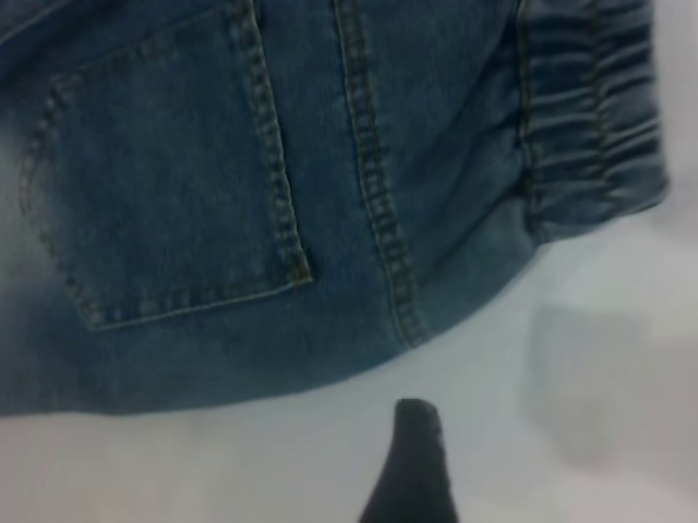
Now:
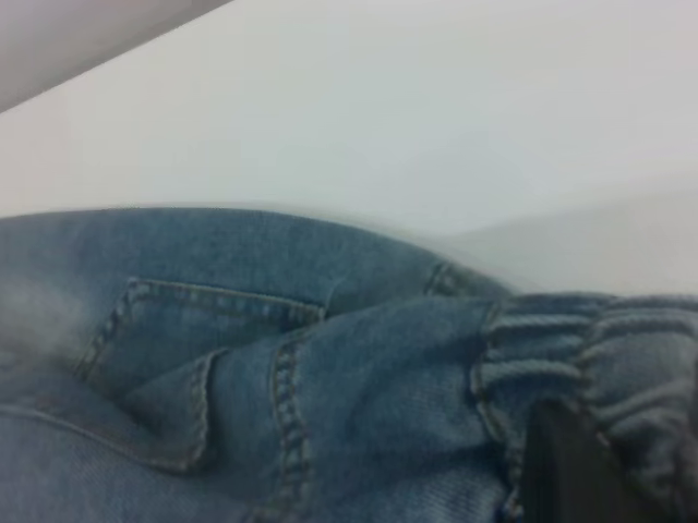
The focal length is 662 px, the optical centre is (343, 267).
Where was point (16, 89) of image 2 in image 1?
out of view
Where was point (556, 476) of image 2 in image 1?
on the gripper
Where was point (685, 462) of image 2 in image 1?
on the gripper
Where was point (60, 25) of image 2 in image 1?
out of view
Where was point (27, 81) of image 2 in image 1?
out of view
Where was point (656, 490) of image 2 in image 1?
on the gripper
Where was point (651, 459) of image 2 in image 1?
on the gripper
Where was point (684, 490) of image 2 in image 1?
on the gripper
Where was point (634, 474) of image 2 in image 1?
on the gripper
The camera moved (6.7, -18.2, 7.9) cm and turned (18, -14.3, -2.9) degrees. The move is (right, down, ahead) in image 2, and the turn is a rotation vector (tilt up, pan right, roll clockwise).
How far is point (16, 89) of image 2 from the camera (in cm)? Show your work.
Match in image 1: out of view, so can't triangulate
Estimated depth ~ 48.3 cm
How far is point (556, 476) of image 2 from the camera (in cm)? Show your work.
Match in image 1: it moves with the camera, so can't triangulate
Estimated depth ~ 9.6 cm
